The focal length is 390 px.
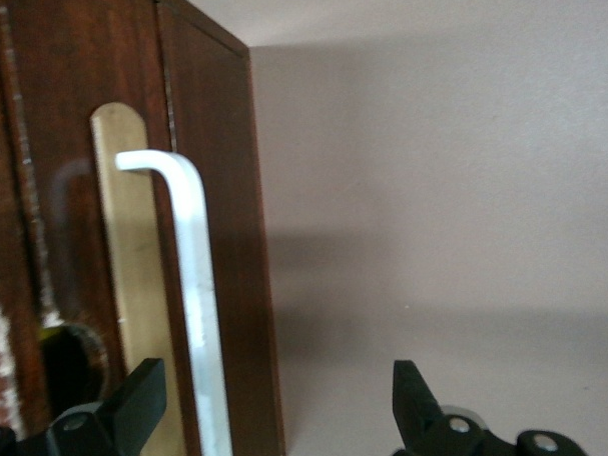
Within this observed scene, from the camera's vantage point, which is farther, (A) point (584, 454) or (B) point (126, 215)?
(B) point (126, 215)

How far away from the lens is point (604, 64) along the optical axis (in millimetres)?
234

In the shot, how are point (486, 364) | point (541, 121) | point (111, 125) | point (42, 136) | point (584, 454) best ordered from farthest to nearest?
point (486, 364) → point (541, 121) → point (111, 125) → point (42, 136) → point (584, 454)

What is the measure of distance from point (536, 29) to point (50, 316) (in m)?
0.30

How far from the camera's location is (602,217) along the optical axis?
0.24 meters

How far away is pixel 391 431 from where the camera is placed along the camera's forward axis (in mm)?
302

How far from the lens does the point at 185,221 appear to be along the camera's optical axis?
156 mm

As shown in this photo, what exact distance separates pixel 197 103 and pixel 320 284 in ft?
0.52

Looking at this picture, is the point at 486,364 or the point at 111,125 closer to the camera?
the point at 111,125

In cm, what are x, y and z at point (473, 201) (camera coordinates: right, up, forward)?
(11.6, 1.8, 26.5)

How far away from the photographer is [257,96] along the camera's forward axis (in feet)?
0.99

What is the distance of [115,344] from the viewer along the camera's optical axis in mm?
157

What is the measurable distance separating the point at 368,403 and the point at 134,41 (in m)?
0.29

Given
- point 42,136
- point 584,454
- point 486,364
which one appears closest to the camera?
point 584,454

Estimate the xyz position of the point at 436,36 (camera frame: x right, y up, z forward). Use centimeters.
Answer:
(8.8, 12.8, 26.0)

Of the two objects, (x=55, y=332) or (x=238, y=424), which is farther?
(x=238, y=424)

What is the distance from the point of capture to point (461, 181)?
26.6cm

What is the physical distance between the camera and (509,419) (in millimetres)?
275

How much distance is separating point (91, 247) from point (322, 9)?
0.757 feet

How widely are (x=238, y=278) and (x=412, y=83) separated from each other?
0.589 ft

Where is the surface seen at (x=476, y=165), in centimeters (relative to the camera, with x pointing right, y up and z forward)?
(11.6, 4.2, 26.2)

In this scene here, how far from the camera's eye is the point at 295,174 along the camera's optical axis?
0.987ft

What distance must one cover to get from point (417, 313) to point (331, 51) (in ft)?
0.66
